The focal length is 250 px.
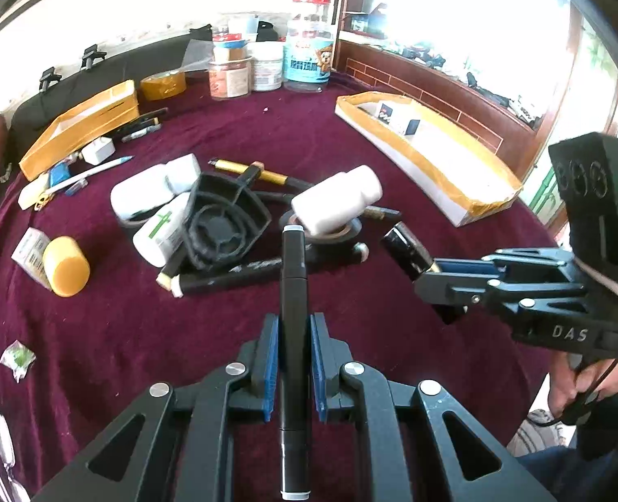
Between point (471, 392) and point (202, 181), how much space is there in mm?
252

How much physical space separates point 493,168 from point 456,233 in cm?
20.5

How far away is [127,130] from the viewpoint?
0.931ft

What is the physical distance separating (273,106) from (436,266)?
0.380 meters

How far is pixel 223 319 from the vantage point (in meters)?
0.156

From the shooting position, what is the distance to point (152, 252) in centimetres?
15.6

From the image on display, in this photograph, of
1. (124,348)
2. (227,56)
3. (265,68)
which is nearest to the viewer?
(124,348)

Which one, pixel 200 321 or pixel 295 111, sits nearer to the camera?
pixel 200 321

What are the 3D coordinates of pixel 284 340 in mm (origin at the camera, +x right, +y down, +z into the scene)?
(-11, 40, 107)

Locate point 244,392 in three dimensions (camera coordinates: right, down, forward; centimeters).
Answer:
(-2.1, 4.6, 7.1)

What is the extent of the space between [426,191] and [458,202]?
50 millimetres

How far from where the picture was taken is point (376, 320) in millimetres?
170

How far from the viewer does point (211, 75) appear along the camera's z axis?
35.6 centimetres

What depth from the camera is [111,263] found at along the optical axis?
0.165m

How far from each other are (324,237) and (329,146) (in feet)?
0.618

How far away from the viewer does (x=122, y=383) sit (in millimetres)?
112

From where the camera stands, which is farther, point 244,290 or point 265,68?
point 265,68

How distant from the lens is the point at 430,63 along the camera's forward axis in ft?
2.514

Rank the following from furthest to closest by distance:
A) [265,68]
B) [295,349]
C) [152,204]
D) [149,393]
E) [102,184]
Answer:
[265,68]
[102,184]
[152,204]
[295,349]
[149,393]

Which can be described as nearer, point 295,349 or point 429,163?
point 295,349

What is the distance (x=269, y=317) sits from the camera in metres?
0.112

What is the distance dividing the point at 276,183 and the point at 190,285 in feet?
0.449

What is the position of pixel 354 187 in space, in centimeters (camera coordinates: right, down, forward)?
(3.2, -4.4, 16.9)
